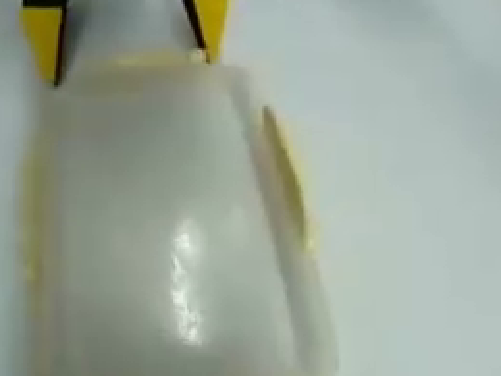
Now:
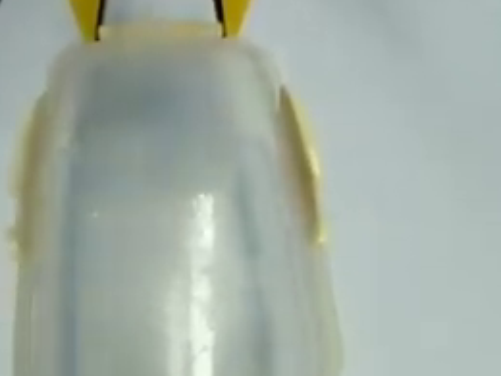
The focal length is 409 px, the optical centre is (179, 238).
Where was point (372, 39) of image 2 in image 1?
[492, 158]
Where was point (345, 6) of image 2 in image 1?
[444, 96]
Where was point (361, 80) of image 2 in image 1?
[500, 255]
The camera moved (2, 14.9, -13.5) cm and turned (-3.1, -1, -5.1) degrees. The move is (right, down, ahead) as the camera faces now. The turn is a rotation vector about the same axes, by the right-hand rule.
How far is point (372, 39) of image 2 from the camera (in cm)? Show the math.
Match in image 1: (492, 158)
Lens distortion: too large to triangulate
Depth ≈ 33.0 cm
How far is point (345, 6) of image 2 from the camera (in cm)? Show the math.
Match in image 1: (444, 96)
Lens distortion: too large to triangulate
Depth ≈ 35.1 cm
